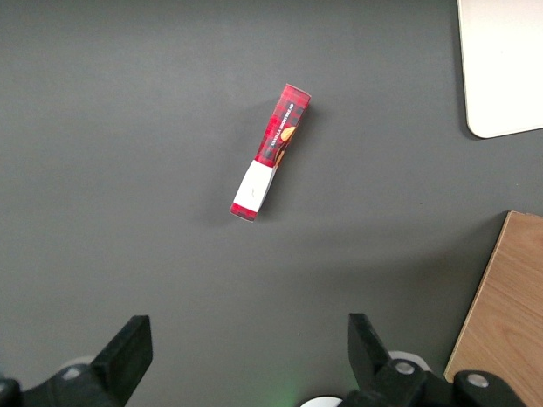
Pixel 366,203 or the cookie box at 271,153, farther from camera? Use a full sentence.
In terms of distance to the camera, between pixel 366,203 and the cookie box at 271,153 the larger belongs to pixel 366,203.
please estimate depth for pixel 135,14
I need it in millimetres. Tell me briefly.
The camera sees pixel 135,14 at a depth of 577 millimetres.
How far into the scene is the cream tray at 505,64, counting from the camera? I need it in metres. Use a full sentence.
From where the picture was taken, the cream tray at 505,64 is about 0.567 metres away.
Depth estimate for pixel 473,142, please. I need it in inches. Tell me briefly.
Along the camera's viewing axis, pixel 473,142 is 23.4 inches out.
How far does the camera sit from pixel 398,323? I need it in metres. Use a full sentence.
From the viewpoint of this photo, pixel 398,323 is 0.659 metres away.
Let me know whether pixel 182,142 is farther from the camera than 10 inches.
Yep
